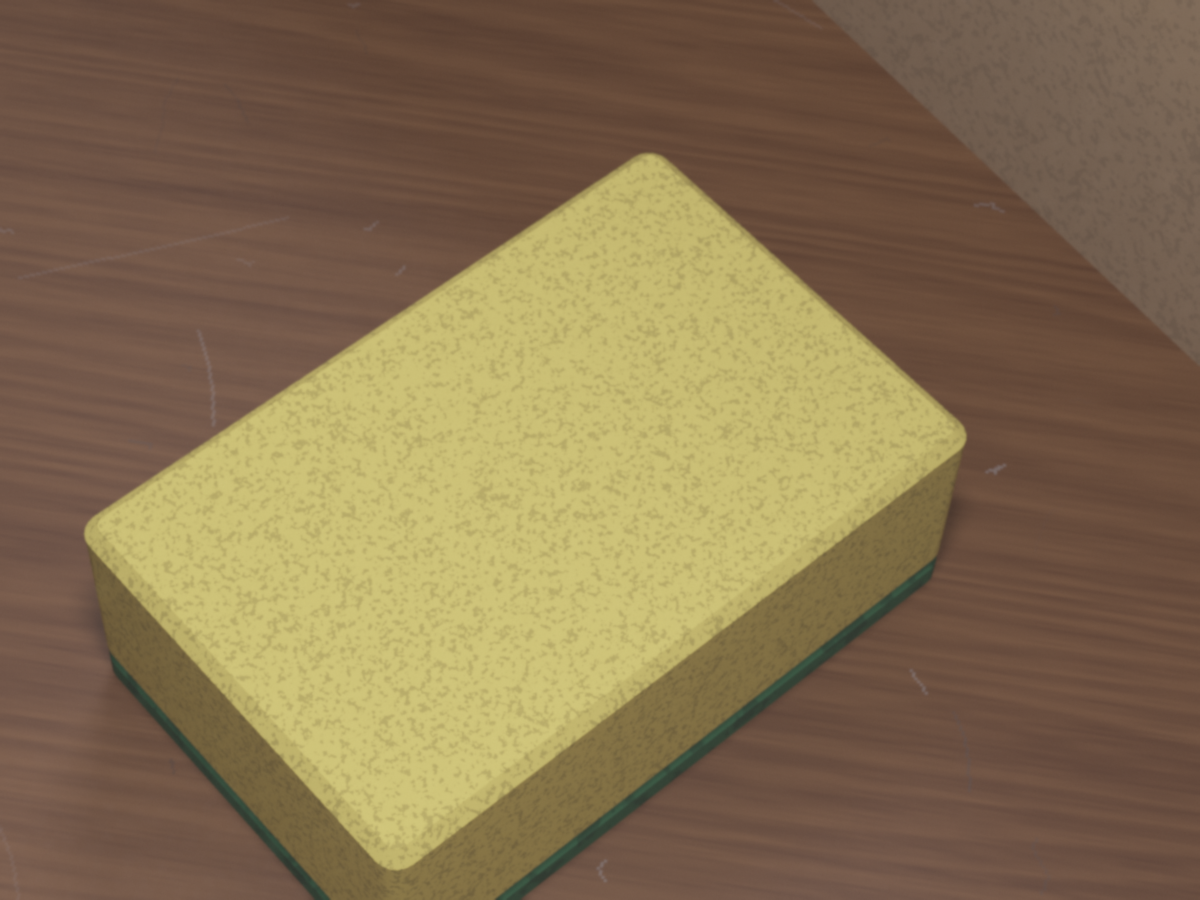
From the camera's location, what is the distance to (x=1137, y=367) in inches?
19.18

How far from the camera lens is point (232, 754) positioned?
0.419 m

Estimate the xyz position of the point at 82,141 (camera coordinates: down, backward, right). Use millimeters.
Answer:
(-52, -506, -88)

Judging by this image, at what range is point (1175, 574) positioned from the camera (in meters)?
0.465

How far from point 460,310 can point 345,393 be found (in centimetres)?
2.2

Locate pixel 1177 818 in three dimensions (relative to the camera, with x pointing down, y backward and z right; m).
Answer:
(0.055, -0.442, 0.086)

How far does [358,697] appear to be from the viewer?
0.403m

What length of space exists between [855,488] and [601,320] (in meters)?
0.046

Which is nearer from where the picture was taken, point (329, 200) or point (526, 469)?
point (526, 469)

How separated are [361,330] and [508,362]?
5.8 cm

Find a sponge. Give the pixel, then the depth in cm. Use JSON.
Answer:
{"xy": [525, 548], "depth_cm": 41.7}

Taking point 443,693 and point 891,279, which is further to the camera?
point 891,279

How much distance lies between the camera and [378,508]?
419mm

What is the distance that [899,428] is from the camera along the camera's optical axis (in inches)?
16.93

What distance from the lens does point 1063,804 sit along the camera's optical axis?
442 mm

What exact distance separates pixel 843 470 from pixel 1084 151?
89 mm

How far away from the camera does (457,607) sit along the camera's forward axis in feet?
1.348

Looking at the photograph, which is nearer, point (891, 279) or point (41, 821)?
point (41, 821)
